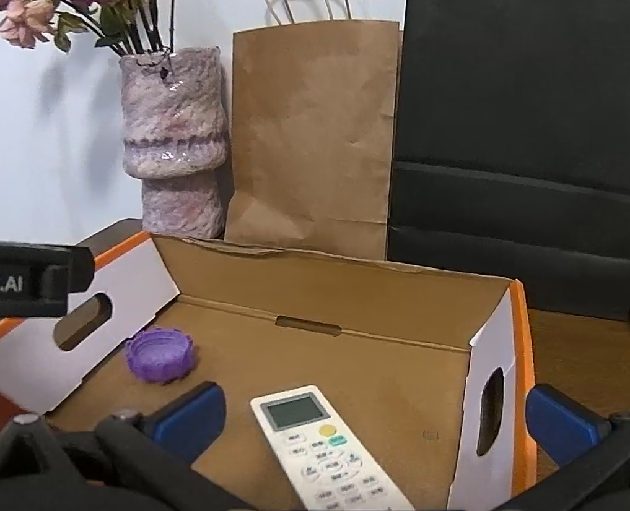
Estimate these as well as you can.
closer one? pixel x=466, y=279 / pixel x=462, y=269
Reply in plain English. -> Measured from the camera, the closer of pixel x=466, y=279 and pixel x=462, y=269 is pixel x=466, y=279.
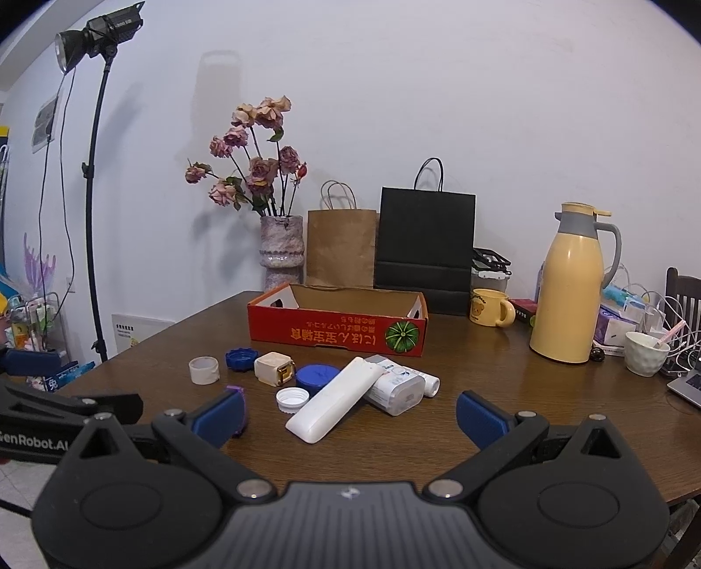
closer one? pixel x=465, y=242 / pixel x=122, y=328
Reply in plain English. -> Measured from the camera, the closer of pixel x=465, y=242 and pixel x=122, y=328 is pixel x=465, y=242.
